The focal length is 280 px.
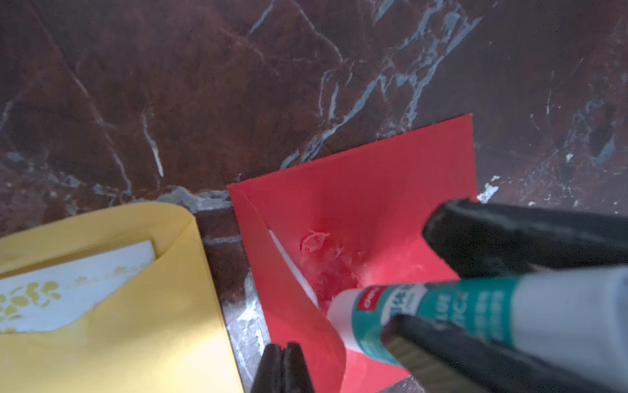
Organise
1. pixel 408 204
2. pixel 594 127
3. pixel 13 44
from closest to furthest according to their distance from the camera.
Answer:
pixel 13 44 < pixel 408 204 < pixel 594 127

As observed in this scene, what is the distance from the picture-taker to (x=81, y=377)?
94mm

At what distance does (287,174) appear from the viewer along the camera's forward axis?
0.363ft

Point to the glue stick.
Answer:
(426, 314)

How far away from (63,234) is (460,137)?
16.1cm

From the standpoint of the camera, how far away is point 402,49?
0.119m

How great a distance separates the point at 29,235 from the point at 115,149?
0.037m

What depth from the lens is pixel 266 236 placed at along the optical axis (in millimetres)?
110

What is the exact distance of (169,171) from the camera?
9.6 centimetres

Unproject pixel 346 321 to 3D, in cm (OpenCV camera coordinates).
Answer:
(1.0, 4.0, 9.8)

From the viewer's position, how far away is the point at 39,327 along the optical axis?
86 millimetres

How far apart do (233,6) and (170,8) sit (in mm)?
21

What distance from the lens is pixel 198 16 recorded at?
9.2 cm

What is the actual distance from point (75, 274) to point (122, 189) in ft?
0.102

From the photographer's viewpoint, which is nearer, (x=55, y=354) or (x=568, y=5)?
(x=55, y=354)

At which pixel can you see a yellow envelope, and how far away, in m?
(58, 362), 0.090 m

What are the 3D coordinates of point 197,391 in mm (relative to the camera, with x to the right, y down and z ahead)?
(-48, 75, 110)

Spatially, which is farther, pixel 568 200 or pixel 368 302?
pixel 568 200

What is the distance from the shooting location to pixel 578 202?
0.168 m
